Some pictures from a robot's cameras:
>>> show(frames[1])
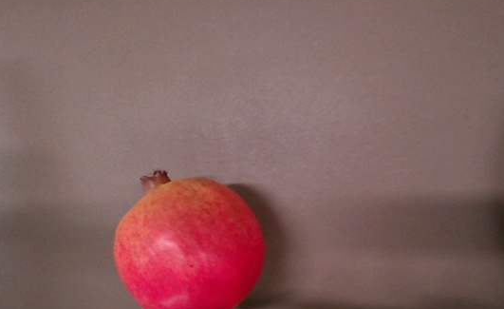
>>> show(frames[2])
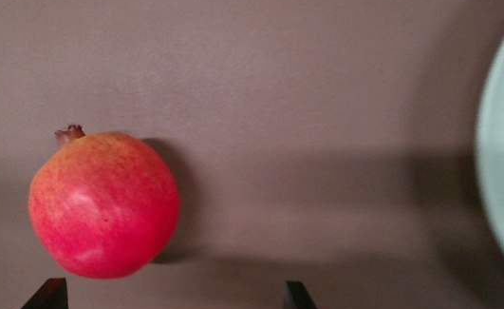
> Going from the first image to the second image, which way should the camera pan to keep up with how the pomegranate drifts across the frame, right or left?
Left
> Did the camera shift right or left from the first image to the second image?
Right
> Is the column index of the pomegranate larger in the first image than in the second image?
Yes
